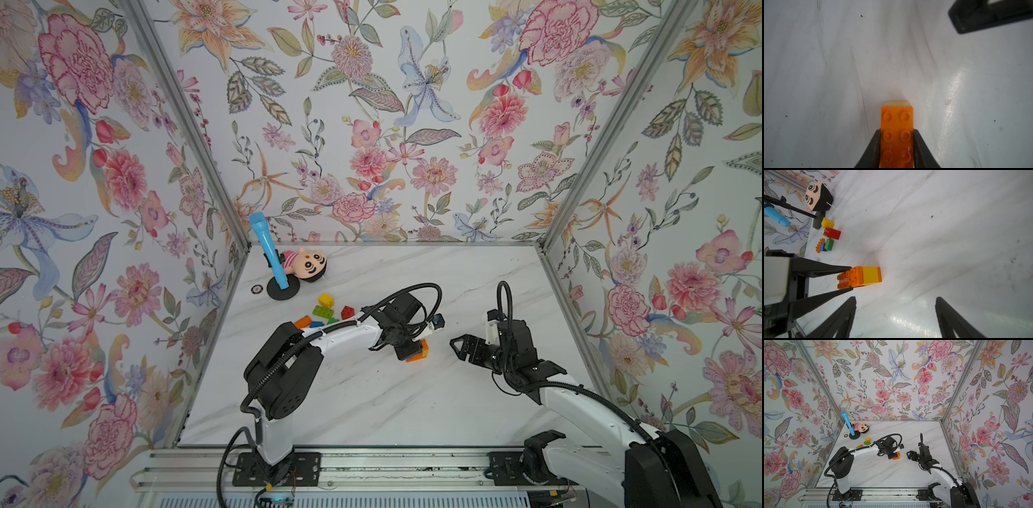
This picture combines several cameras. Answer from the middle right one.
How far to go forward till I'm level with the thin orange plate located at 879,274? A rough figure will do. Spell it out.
Ten centimetres.
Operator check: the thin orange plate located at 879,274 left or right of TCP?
Left.
